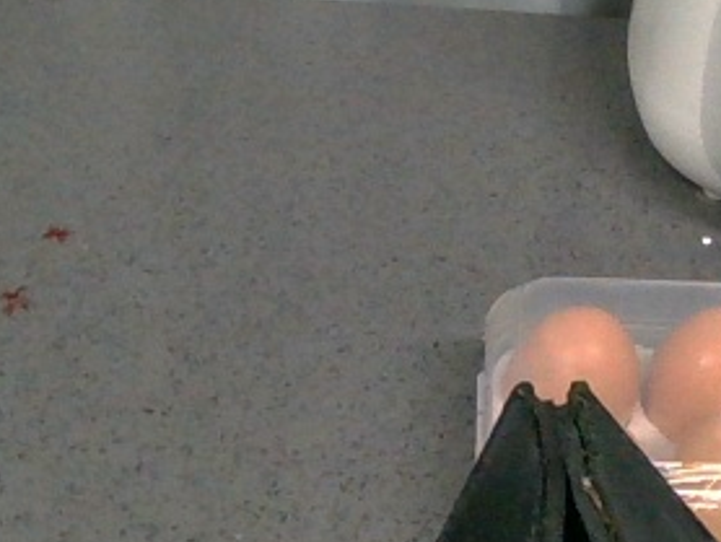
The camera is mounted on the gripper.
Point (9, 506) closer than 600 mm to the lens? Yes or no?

yes

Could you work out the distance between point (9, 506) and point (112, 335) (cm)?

The distance is about 8.7 cm.

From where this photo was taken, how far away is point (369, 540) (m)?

About 0.324 m from the camera.

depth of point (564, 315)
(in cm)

It's about 31.9 cm away.

